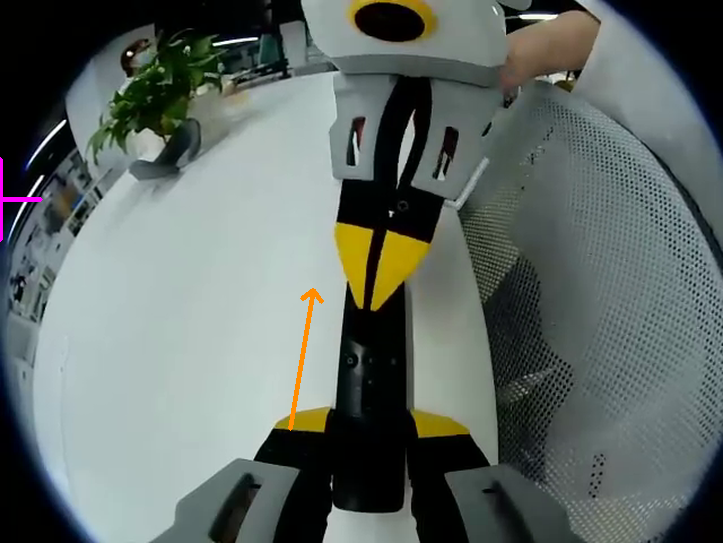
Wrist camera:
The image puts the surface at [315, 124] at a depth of 13.4 inches.
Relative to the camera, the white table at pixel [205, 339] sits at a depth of 5.7 inches.
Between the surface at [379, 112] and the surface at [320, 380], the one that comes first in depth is the surface at [379, 112].
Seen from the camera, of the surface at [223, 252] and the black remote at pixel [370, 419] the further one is the surface at [223, 252].
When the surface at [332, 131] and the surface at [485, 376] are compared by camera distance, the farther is the surface at [485, 376].
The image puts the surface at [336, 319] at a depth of 6.1 inches.
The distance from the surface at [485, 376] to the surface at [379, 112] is 6.3 inches.
